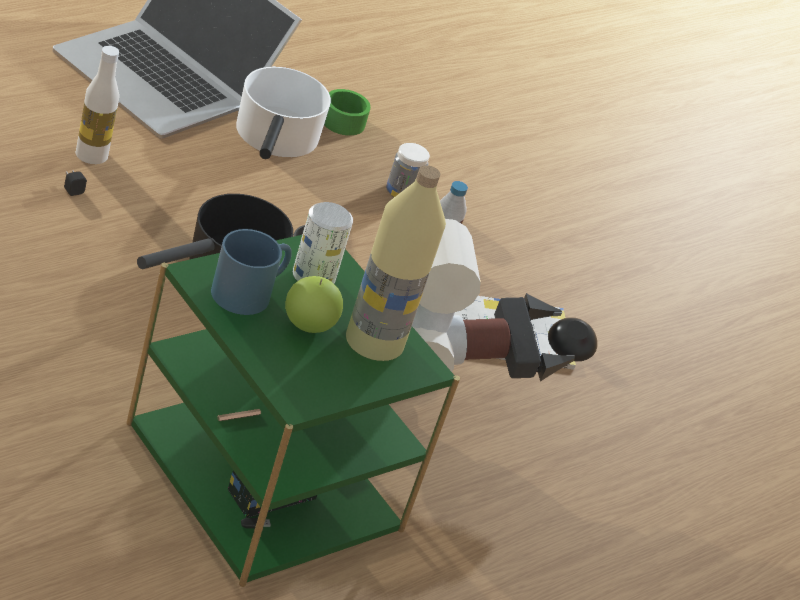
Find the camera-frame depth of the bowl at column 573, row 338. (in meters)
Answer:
approx. 3.08 meters
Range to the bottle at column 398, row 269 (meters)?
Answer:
approx. 2.57 meters
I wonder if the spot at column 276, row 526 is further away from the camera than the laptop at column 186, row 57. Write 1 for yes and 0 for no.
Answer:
0
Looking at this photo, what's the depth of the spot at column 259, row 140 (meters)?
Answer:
approx. 3.55 meters
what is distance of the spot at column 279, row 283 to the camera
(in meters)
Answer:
approx. 2.75 meters
